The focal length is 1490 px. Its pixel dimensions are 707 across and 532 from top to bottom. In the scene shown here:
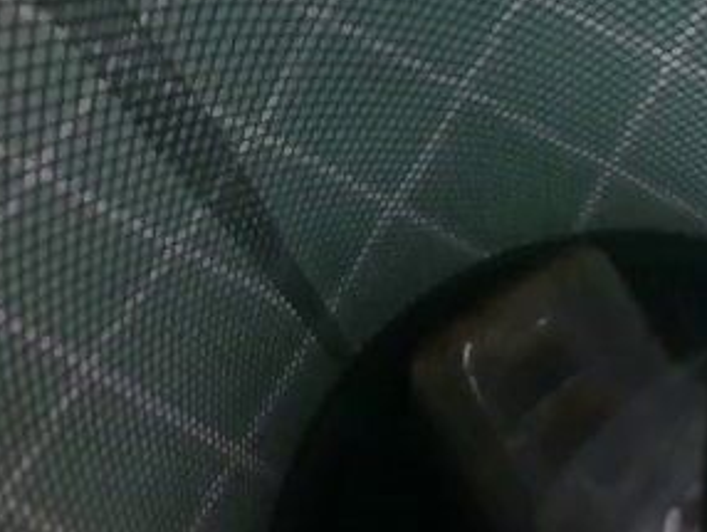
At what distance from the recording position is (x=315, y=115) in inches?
18.91

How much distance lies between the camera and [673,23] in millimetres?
479

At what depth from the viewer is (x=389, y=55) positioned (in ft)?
1.590

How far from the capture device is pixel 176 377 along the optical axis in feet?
1.489

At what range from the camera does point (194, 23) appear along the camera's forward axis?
497mm

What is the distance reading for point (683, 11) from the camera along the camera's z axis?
1.576 feet

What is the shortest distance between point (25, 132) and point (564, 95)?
17.2cm

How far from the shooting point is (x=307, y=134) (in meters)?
0.478

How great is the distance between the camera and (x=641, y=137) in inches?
18.25

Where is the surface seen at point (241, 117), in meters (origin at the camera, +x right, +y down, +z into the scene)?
(-0.036, -0.048, 0.483)

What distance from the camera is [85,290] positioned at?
468 mm

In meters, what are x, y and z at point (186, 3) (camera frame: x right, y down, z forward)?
(-0.055, -0.087, 0.499)

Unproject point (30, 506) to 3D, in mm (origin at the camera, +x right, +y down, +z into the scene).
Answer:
(-91, 68, 444)
